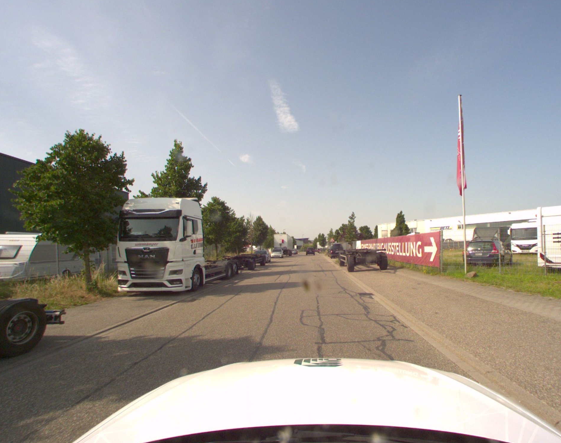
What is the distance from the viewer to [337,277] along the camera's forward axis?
49.1 ft

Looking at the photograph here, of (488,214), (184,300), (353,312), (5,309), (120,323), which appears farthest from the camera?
(488,214)

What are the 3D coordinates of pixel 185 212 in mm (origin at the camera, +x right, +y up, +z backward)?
(-3493, 269, -11451)

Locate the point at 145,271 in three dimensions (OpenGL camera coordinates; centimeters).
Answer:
(-478, -182, -1087)

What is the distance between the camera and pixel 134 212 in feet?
36.8

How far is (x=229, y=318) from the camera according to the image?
6742mm

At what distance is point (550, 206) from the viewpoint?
10.4m

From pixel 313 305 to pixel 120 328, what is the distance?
15.0ft

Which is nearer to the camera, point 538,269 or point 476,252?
point 538,269

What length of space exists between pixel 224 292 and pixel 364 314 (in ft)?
21.4

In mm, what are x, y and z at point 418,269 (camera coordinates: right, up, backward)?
(7640, -2575, -14939)

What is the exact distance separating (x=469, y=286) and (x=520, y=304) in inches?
113

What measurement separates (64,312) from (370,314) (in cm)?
626

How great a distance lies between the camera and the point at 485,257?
11.3 m

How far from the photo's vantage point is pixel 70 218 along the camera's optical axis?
10256 mm

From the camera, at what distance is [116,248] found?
11001 millimetres

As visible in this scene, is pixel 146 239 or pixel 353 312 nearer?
pixel 353 312

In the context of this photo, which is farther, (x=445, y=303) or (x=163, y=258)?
(x=163, y=258)

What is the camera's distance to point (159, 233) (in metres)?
11.1

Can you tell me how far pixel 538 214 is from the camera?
10633mm

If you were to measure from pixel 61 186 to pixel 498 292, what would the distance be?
1407cm

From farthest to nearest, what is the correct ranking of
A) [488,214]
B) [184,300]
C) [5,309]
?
[488,214] → [184,300] → [5,309]

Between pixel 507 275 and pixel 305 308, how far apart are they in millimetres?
8075
